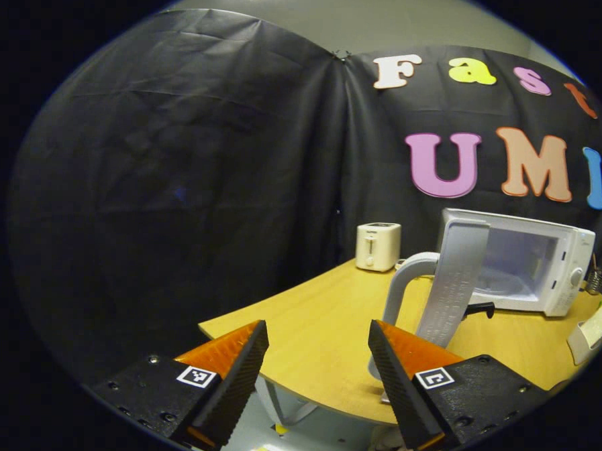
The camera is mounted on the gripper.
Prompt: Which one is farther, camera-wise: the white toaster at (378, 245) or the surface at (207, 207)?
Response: The farther one is the white toaster at (378, 245).

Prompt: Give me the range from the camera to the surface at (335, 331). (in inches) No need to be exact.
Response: That's 12 in.

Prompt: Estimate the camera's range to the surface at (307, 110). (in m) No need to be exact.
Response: 0.72 m or so.

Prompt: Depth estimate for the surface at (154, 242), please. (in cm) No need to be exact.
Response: About 39 cm from the camera.

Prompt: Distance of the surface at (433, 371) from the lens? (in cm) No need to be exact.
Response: I'd estimate 6 cm.

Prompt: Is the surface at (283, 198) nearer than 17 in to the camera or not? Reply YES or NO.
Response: NO

